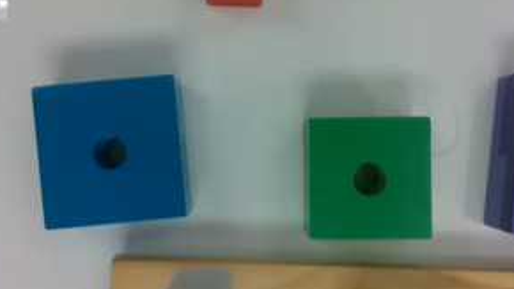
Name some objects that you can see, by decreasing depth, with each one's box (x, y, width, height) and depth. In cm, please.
- green square block: [307, 117, 125, 122], 29.2 cm
- blue square block: [32, 74, 158, 155], 28.9 cm

